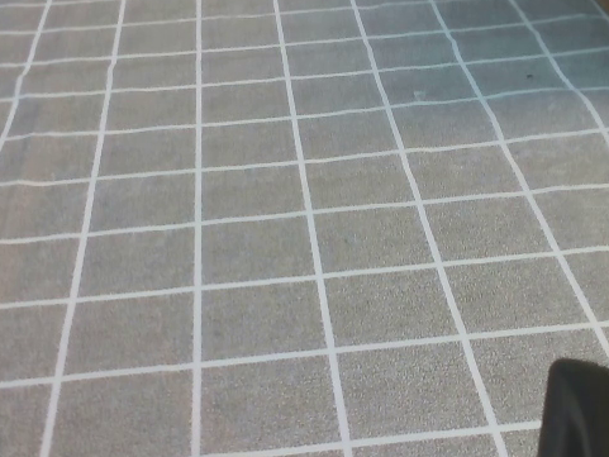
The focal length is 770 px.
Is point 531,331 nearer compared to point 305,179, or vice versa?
point 531,331

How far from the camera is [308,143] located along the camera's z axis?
37.1 centimetres

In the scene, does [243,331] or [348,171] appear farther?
[348,171]

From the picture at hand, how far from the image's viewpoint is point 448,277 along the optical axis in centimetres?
29.6

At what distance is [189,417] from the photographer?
25.2 centimetres

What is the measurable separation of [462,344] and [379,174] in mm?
106

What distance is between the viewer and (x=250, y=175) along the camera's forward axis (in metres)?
0.35

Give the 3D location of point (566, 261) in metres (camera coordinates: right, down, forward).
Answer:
(0.102, 0.013, 0.300)

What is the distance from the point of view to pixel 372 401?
0.830 feet

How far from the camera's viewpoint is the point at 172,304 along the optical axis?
29.2 centimetres

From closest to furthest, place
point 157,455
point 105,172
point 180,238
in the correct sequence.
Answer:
point 157,455
point 180,238
point 105,172

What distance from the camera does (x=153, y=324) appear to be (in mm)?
285

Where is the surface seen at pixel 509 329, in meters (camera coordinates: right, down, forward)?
(0.074, 0.036, 0.275)

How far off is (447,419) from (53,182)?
0.21m

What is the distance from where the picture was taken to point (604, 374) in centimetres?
10.4

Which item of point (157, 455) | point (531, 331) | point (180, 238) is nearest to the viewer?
point (157, 455)

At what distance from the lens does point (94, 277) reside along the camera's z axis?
12.02 inches

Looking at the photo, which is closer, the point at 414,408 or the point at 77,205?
the point at 414,408

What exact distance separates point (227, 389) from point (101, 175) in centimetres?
14.3

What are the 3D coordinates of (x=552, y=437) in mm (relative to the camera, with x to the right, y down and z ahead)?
(33, 28, 101)

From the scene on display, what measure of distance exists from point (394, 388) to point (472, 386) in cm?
2.6

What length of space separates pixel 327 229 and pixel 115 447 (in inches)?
4.93

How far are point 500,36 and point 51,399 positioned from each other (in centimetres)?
31.7
